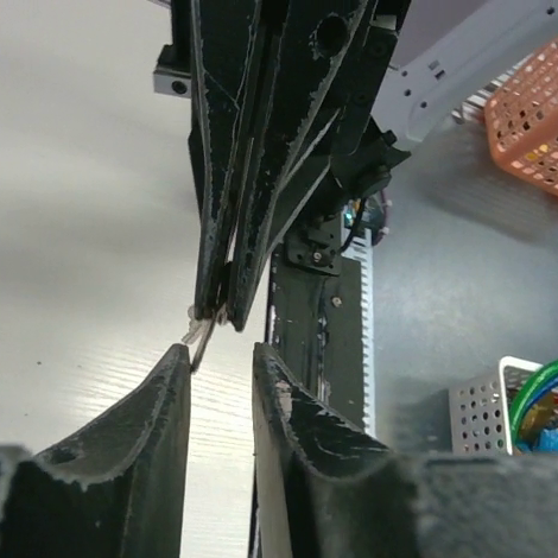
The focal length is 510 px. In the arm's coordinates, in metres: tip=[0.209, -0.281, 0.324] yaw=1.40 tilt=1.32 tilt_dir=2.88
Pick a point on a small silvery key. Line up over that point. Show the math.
Small silvery key: pixel (200, 331)
Where the gripper would land: (99, 460)
Error right in the picture ≈ -0.006 m (measured in the arm's xy plane; from this camera angle, the point appears right of the landing spot)
Error up in the picture ≈ 0.006 m
Picture right, in the arm's axes = (cos(yaw), sin(yaw)) = (cos(1.40), sin(1.40)) = (0.170, 0.985)
Picture up, in the arm's axes = (-sin(yaw), cos(yaw)) = (-0.985, 0.170)
Move = error right × picture right + error up × picture up = -0.006 × (0.170, 0.985) + 0.006 × (-0.985, 0.170) = (-0.007, -0.005) m
Goal = tip + move = (0.209, -0.281) + (-0.007, -0.005) = (0.202, -0.286) m
Length of the move = √((-0.007)² + (-0.005)²) = 0.009 m
Lined up to begin with (within 0.02 m)? 0.009 < 0.02, so yes
